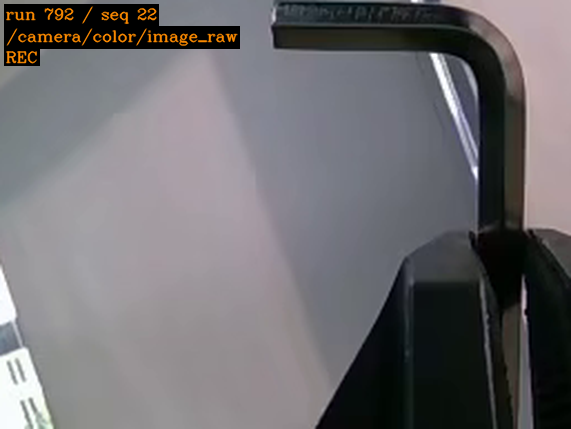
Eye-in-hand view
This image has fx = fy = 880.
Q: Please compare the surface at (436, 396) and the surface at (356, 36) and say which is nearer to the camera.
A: The surface at (436, 396).
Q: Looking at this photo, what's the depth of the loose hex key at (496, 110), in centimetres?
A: 10.2 centimetres.
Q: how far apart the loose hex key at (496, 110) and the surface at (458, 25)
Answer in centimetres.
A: 1.1 centimetres.
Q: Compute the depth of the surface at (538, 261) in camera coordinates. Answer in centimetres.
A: 8.8 centimetres.
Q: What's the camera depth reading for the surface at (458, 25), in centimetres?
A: 10.4 centimetres.
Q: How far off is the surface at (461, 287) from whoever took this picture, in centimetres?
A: 7.9 centimetres.
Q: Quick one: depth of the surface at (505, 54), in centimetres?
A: 10.4 centimetres.
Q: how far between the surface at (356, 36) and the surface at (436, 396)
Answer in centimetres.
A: 5.2 centimetres.
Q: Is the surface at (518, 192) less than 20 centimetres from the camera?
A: Yes.
